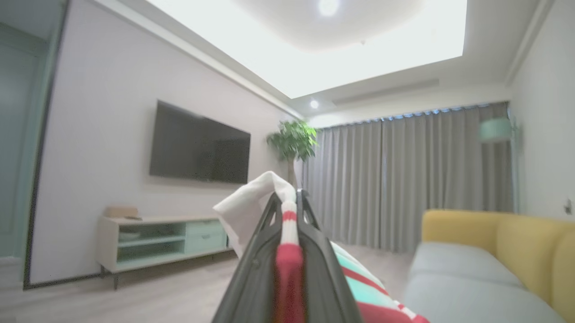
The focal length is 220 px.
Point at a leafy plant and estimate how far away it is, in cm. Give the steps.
Pixel: (293, 140)
Endpoints: (267, 137), (307, 158)
Apparent size = √((307 - 267)² + (158 - 137)²) = 45 px
Physical size ≈ 69.8 cm
Depth = focal length × physical size / apparent size = 220 × 69.8 / 45 = 341.2 cm
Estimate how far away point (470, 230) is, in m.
2.070
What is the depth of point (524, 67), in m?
2.125
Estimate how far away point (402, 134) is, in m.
3.365
